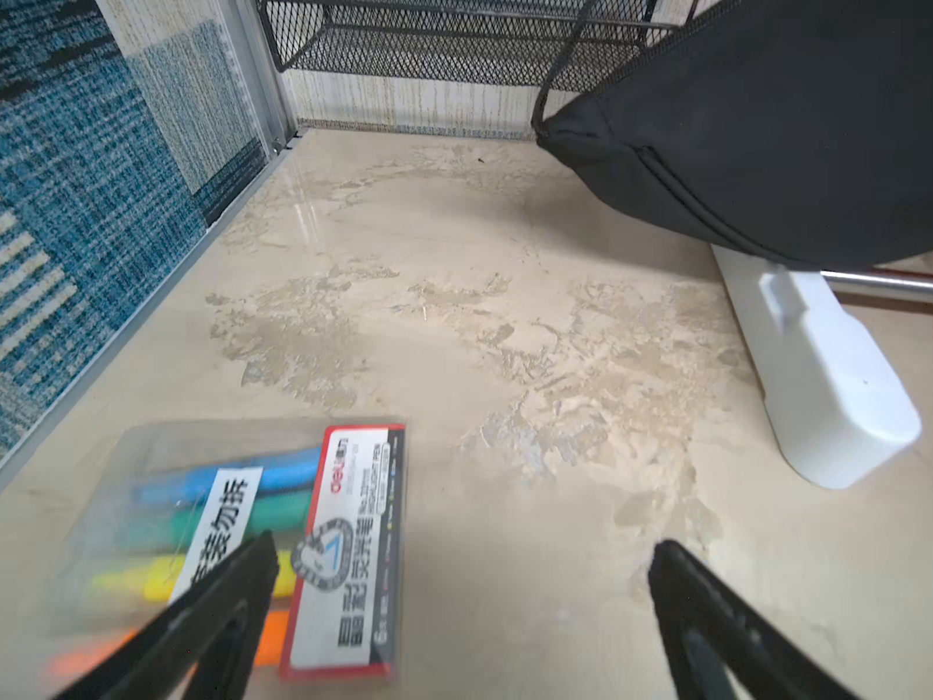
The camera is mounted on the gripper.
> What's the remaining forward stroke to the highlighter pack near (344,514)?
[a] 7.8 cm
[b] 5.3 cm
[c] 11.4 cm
[b] 5.3 cm
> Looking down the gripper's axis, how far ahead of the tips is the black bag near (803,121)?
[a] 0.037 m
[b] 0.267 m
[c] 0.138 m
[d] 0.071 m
[c] 0.138 m
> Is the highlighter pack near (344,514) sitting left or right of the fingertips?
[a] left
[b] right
[a] left
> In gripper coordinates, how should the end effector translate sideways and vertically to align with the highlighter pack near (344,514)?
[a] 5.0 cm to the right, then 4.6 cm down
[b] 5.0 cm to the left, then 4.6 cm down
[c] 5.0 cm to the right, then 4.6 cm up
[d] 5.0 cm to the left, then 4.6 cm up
[b] 5.0 cm to the left, then 4.6 cm down
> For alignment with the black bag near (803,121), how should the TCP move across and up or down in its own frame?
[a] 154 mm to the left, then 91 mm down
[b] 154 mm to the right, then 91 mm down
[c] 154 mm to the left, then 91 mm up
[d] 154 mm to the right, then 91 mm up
[d] 154 mm to the right, then 91 mm up
